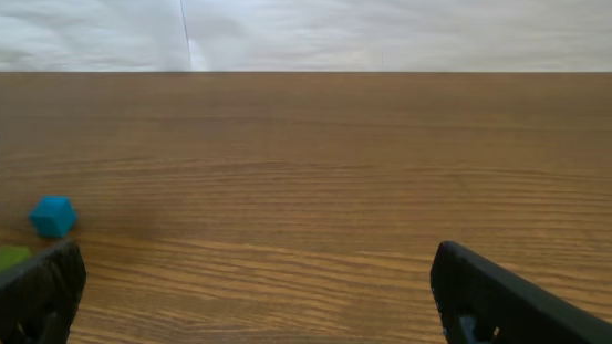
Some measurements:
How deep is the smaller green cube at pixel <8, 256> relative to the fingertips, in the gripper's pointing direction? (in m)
It's 0.136 m.

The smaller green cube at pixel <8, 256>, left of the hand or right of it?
Should be left.

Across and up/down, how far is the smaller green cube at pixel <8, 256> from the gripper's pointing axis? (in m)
Go 0.202 m to the left and 0.138 m down.

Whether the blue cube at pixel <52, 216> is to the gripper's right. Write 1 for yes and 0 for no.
0

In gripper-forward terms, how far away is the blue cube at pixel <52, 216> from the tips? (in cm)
Around 18.5 cm to go.

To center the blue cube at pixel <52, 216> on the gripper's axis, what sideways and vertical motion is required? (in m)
The in-plane displacement from the gripper axis to the blue cube at pixel <52, 216> amounts to 0.191 m to the left and 0.137 m down.

